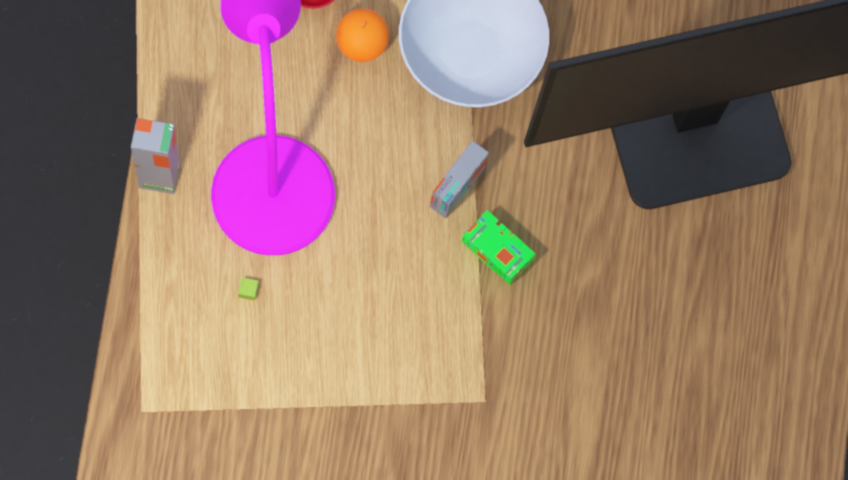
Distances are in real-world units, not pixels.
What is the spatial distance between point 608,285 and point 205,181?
0.539 metres

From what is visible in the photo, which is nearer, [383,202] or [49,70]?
[383,202]

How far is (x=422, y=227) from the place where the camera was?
3.239 meters

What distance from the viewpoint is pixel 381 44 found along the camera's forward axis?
3.247m

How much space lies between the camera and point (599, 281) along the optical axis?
3.236 m

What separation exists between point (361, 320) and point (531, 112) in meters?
0.360

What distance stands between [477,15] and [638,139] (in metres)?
0.270

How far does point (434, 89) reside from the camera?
10.668 feet

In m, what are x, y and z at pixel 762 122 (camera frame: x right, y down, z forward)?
(0.446, -0.155, 3.292)

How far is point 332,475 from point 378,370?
147 millimetres

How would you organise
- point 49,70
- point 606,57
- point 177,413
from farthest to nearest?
point 49,70 > point 177,413 > point 606,57

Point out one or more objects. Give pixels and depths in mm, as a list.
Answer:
- block [248, 289]: 3183 mm
- box [498, 247]: 3202 mm

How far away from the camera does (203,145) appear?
10.664 feet

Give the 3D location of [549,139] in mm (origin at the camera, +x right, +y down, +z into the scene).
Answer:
(156, -125, 3112)

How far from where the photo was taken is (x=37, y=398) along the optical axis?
381.2 centimetres

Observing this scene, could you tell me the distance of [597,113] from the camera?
305.2cm

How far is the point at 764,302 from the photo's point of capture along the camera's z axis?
3241 mm
